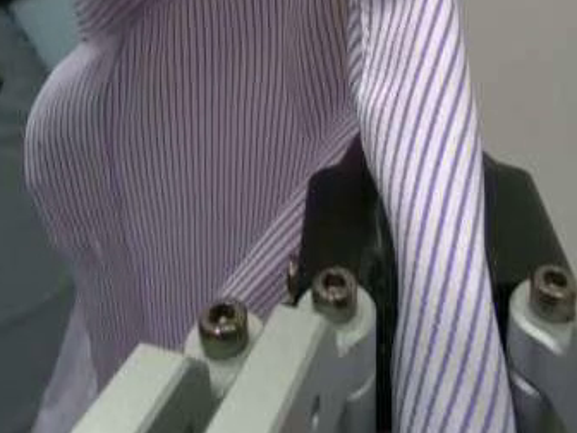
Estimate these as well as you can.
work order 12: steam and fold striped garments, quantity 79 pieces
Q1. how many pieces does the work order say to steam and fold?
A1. 79 pieces

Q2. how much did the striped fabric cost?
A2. can't tell from the photo

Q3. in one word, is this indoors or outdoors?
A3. indoors

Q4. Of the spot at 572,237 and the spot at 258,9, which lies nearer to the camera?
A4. The spot at 258,9

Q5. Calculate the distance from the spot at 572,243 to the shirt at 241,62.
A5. 51.7 centimeters

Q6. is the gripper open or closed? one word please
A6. closed

